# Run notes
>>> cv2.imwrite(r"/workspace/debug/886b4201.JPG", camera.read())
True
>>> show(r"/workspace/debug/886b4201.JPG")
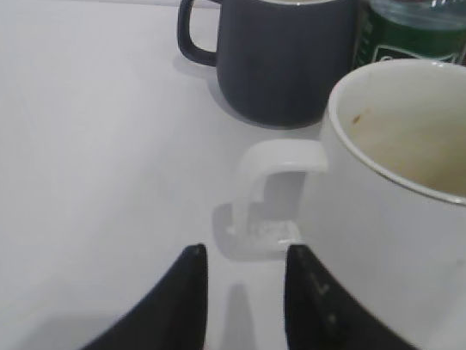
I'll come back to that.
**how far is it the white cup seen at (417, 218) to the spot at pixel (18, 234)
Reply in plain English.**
Roughly 18cm.

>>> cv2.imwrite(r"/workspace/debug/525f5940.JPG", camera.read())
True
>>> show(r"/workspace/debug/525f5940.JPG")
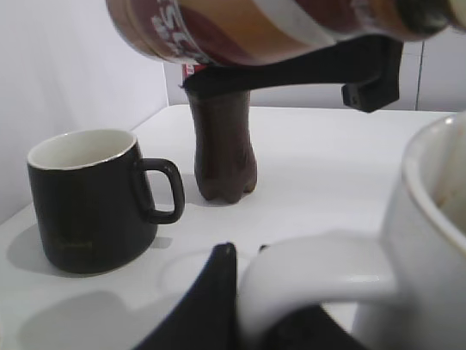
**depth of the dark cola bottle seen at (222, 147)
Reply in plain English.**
The depth is 39cm.

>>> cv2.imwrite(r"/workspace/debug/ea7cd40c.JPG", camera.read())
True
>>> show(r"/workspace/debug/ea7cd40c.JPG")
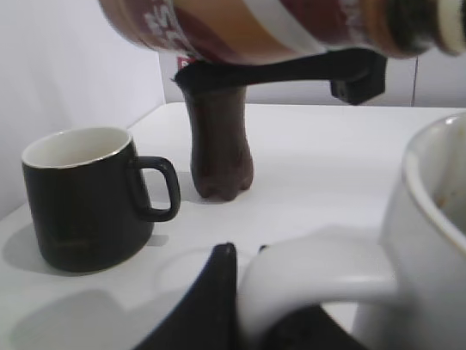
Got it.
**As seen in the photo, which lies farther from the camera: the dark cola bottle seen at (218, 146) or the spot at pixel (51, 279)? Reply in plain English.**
The dark cola bottle seen at (218, 146) is further.

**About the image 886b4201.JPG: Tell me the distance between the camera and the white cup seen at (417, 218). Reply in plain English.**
13cm or so.

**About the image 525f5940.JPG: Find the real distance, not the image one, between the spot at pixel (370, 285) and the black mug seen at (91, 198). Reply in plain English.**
About 26cm.

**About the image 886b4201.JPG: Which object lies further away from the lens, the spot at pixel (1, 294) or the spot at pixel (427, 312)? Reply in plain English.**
It's the spot at pixel (1, 294).

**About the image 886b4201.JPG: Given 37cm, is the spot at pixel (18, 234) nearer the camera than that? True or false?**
true

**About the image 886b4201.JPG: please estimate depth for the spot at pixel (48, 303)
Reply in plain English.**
About 19cm.

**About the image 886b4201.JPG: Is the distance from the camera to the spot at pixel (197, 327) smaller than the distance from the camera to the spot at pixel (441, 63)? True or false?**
true

